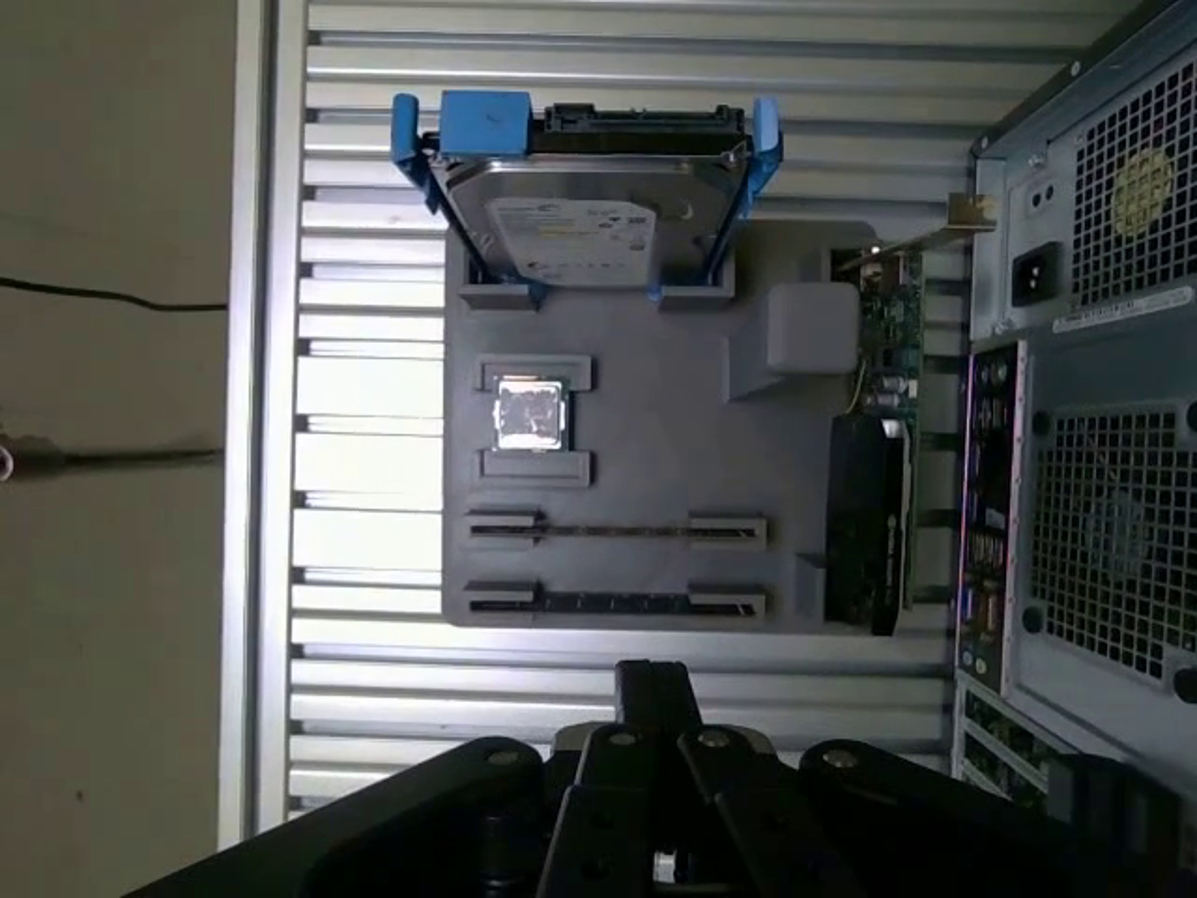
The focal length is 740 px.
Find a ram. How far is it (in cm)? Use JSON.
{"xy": [618, 530], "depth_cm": 37.0}
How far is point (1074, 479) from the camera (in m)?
0.281
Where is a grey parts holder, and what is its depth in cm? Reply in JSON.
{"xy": [636, 356], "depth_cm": 37.0}
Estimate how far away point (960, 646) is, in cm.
36.0
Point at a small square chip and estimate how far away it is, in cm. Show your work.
Location: (526, 412)
Opposite edges: (494, 414), (565, 414)
Size in pixels = 565 - 494 = 71 px
Actual size ~ 3.4 cm
Distance from the camera = focal length * actual size / size in pixels = 740 * 3.4 / 71 = 35.4 cm
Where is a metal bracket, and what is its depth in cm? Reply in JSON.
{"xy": [969, 214], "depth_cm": 25.0}
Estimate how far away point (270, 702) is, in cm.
38.1
